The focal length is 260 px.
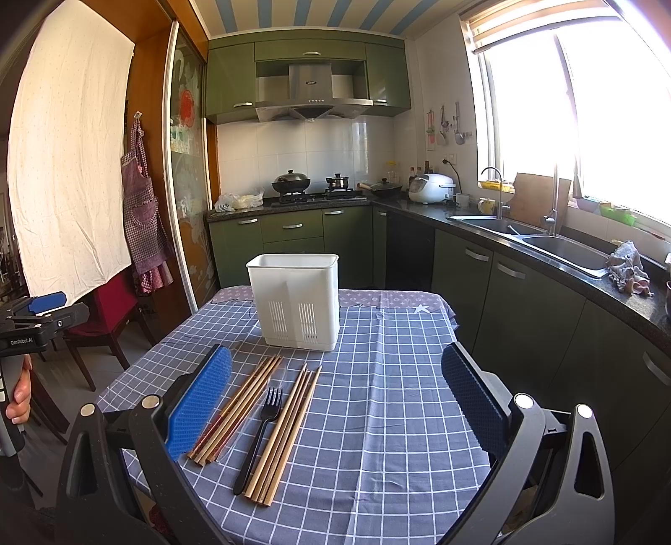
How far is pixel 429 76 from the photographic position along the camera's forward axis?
5.171 feet

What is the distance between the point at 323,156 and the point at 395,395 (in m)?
2.332

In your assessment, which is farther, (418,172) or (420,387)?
(418,172)

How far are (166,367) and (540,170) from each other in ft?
5.818

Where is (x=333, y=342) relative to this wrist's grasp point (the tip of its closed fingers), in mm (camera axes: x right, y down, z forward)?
(0, 76, 302)

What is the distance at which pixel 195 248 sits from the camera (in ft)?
5.034

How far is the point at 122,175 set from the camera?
100.3 centimetres

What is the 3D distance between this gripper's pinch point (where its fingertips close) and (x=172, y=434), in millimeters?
89

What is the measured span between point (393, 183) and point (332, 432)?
2171 mm

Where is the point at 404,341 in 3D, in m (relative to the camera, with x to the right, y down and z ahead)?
(0.130, 0.119, 0.451)

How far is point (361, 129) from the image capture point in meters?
2.231

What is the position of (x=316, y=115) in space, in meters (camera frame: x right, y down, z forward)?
(-0.140, -1.380, 1.904)

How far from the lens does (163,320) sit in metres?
1.430

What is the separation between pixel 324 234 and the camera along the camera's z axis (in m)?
1.991

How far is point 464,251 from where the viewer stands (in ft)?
3.142

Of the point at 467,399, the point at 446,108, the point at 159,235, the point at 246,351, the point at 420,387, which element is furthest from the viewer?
the point at 446,108

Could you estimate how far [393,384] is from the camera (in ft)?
1.160

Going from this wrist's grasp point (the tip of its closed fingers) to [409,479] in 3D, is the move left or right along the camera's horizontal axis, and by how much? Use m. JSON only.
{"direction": "right", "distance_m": 0.082}

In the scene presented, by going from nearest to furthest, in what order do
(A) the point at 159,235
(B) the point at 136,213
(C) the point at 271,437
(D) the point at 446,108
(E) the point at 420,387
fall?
(C) the point at 271,437 → (E) the point at 420,387 → (B) the point at 136,213 → (A) the point at 159,235 → (D) the point at 446,108

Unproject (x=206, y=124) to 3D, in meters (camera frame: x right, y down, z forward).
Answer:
(-1.042, -1.246, 1.665)

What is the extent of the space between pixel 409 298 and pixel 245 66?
2159 millimetres

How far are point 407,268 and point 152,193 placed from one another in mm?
1544

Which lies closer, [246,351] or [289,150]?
[246,351]

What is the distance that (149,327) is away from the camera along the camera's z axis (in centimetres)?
152.0

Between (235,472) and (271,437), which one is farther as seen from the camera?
(271,437)

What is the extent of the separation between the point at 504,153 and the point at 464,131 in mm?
337

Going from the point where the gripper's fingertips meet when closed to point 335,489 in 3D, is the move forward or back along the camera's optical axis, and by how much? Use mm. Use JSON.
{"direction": "forward", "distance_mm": 77}
